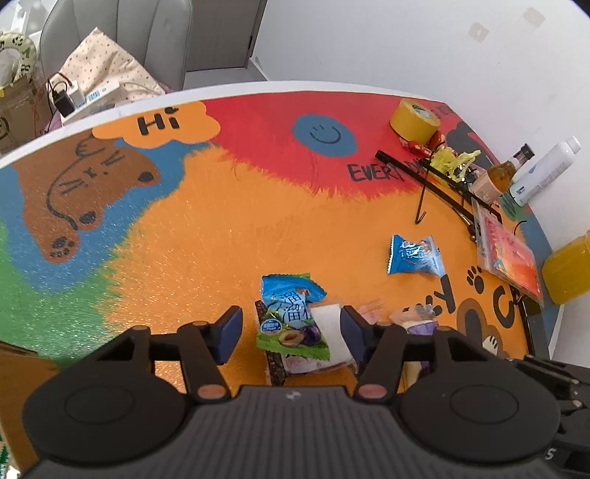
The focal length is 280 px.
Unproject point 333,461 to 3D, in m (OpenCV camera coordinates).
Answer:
(0.008, 0.040, 0.039)

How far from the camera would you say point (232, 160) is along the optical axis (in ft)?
0.955

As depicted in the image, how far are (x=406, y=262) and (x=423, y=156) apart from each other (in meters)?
0.237

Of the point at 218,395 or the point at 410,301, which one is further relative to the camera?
the point at 410,301

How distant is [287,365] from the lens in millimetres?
179

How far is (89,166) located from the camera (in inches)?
9.31

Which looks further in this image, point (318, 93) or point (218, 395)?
point (318, 93)

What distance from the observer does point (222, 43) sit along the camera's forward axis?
1426 mm

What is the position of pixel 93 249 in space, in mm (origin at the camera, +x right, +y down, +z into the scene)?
(-181, 2, 202)

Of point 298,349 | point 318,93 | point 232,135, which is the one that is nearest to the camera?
point 298,349

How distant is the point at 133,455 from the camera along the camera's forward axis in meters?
0.035

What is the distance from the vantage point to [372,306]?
256 mm

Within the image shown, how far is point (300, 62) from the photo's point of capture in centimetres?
121.1

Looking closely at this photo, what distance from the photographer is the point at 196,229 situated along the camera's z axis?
0.794ft

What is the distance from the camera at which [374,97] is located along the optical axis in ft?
1.540

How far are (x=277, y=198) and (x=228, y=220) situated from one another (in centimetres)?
5.9

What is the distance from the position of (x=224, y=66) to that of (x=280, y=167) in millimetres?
1829

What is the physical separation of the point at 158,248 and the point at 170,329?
0.240 feet

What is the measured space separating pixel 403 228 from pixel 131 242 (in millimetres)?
298

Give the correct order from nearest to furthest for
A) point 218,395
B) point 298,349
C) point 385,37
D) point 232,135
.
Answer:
point 218,395, point 298,349, point 232,135, point 385,37

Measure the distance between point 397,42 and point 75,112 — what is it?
1037 millimetres

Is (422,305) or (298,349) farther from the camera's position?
(422,305)

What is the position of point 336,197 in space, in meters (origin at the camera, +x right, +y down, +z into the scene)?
(0.050, -0.056, 0.306)
